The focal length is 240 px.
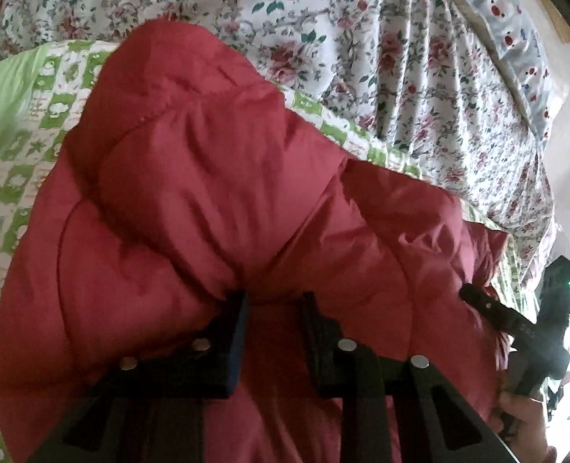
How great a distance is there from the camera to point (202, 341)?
0.077 meters

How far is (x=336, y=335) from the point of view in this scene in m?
0.085

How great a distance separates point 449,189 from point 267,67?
412mm

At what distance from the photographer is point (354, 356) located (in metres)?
0.072

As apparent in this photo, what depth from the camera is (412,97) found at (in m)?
0.261

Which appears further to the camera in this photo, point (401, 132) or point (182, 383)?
point (401, 132)

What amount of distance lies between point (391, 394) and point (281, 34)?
284 millimetres

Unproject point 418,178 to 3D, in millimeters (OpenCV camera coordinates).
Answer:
(215, -86, 344)

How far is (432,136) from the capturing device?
0.317 m

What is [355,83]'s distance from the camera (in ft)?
0.803

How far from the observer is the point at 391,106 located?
27.3 cm

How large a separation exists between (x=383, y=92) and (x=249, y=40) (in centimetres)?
17.4

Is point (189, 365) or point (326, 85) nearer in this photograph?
point (189, 365)

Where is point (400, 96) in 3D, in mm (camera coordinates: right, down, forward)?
(155, -178, 260)

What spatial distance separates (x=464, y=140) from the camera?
0.314 meters

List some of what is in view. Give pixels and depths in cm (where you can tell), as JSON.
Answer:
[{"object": "red puffer jacket", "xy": [213, 199]}, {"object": "rose-patterned duvet", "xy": [402, 68], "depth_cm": 22.4}, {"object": "pale pillow", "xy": [521, 56]}]

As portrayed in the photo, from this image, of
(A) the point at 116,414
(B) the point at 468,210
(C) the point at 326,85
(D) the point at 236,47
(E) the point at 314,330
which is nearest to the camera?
(A) the point at 116,414

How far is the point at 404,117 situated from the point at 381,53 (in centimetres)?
10.6
